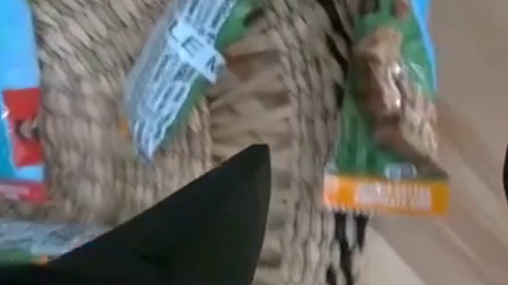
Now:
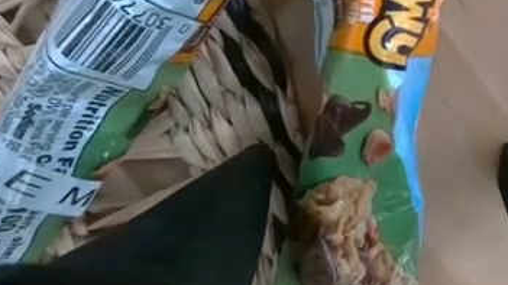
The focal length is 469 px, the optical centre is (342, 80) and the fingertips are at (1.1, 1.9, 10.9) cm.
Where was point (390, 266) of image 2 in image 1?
[415, 93]
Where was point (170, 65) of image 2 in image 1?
out of view
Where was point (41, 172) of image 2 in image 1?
[199, 40]
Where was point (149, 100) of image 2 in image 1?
out of view
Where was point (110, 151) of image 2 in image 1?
[234, 33]
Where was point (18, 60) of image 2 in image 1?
out of view
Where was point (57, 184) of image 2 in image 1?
[206, 51]
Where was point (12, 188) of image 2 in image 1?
[184, 48]
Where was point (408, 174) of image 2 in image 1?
[423, 33]
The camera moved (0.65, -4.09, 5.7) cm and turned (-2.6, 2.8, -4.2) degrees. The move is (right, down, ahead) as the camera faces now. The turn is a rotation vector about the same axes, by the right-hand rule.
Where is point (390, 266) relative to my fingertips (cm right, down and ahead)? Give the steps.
In image 1: (415, 93)
Lens distortion: small
With the camera's turn undone = (415, 93) rotated by (2.6, -2.8, 4.2) degrees = (391, 76)
Shift in y = 76 - 266 = -190 px
Pixels from centre = 76 - 80 = -4 px
Depth = (focal length · move down - pixels from centre · move ahead) / shift = (469 · (-4.09) - (-4) · 5.7) / (-190) = (-1918.21 - (-22.8)) / (-190) = -1895.41 / (-190) = 10.0 cm
Right of the camera = (x - centre x) · depth / focal length = (390 - 342) · 10.0 / 469 = 1.0 cm
Down from the camera = (y - centre y) · depth / focal length = (266 - 80) · 10.0 / 469 = 4.0 cm
From the fingertips = (right, down, depth) - fingertips = (1.0, 4.0, 10.0) - (1.1, 1.9, 10.9) = (-0.1, 2.1, -0.9) cm
Between the fingers? maybe
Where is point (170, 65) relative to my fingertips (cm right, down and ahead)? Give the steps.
In image 1: out of view, so can't triangulate
Estimated depth ≈ 8.9 cm
Right of the camera = (x - centre x) · depth / focal length = (170 - 342) · 8.9 / 469 = -3.3 cm
Down from the camera = (y - centre y) · depth / focal length = (65 - 80) · 8.9 / 469 = -0.3 cm
From the fingertips = (right, down, depth) - fingertips = (-3.3, -0.3, 8.9) - (1.1, 1.9, 10.9) = (-4.4, -2.2, -2.0) cm
Between the fingers? no
